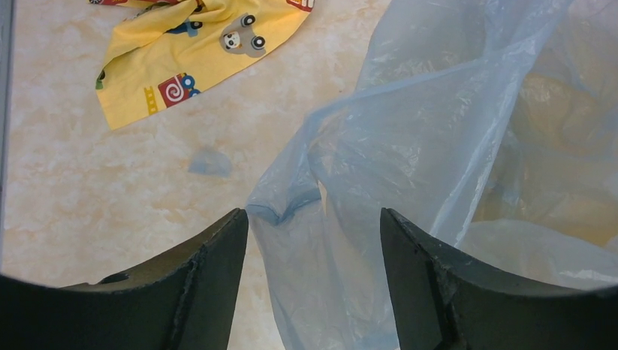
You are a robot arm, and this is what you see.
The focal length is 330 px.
Input: i need the depth for the spot at [309, 91]
Roughly is fine. Say it as you would aloud.
Output: Forty-seven centimetres
Input: i need the depth for the spot at [87, 23]
Roughly is fine. Say it as you would aloud.
Output: Forty-eight centimetres
Input: i need the depth for the spot at [411, 261]
Roughly is fine. Say it as you would aloud.
Output: Ten centimetres
Input: i need the depth for the spot at [90, 333]
Roughly is fine. Say it as you would aloud.
Output: Five centimetres
